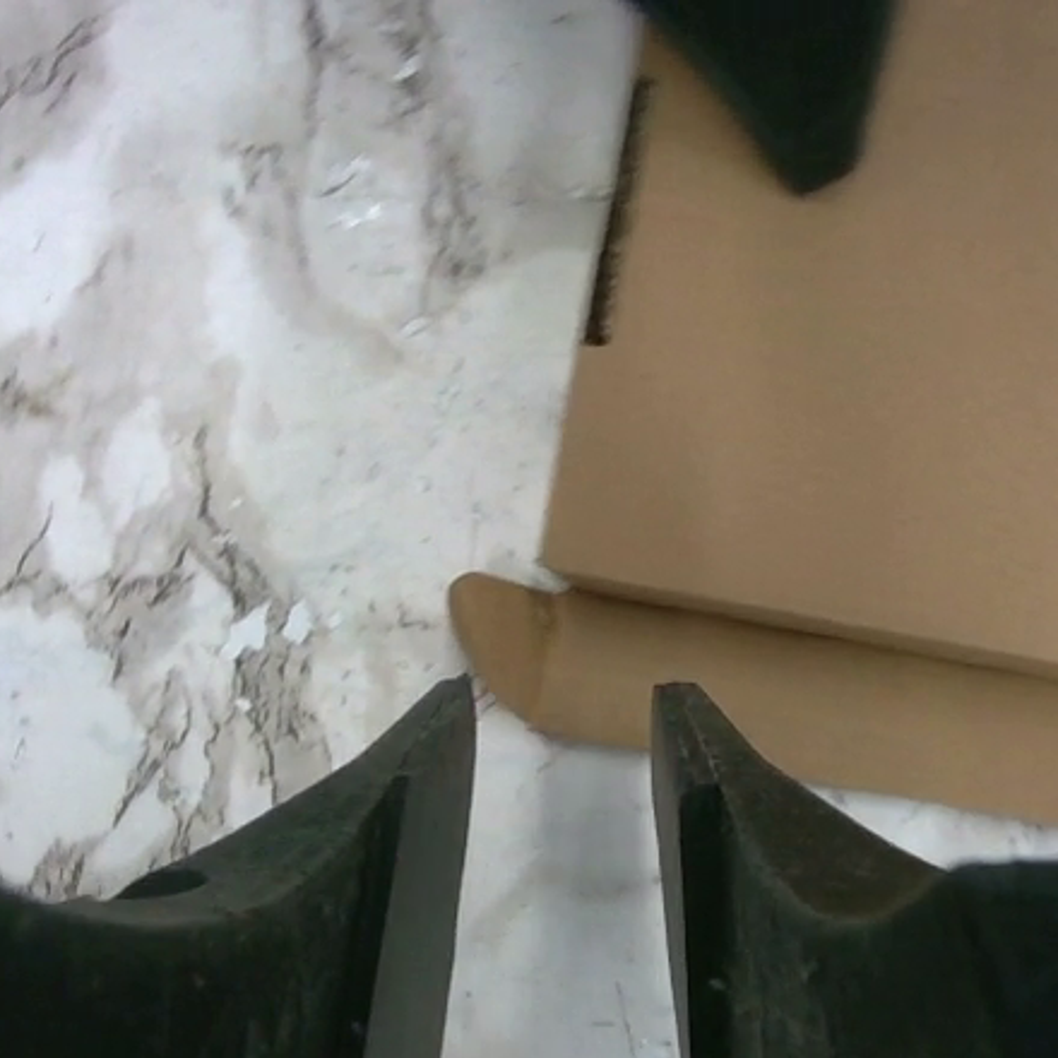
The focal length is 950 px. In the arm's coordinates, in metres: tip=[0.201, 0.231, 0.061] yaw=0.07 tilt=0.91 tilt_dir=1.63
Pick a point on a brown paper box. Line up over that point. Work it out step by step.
Brown paper box: at (1011, 402)
Where the gripper would land: (566, 677)
Error right in the picture ≈ 0.079 m
Error up in the picture ≈ 0.051 m
Picture right, in the arm's axes = (cos(yaw), sin(yaw)) = (cos(0.07), sin(0.07)) = (0.998, 0.070)
Picture up, in the arm's axes = (-sin(yaw), cos(yaw)) = (-0.070, 0.998)
Move = error right * picture right + error up * picture up = 0.079 * (0.998, 0.070) + 0.051 * (-0.070, 0.998) = (0.075, 0.056) m
Goal = tip + move = (0.201, 0.231) + (0.075, 0.056) = (0.276, 0.287) m
Distance to move = sqrt(0.075^2 + 0.056^2) = 0.094 m
Lined up before moving (within 0.02 m)? 0.094 >= 0.02, so no
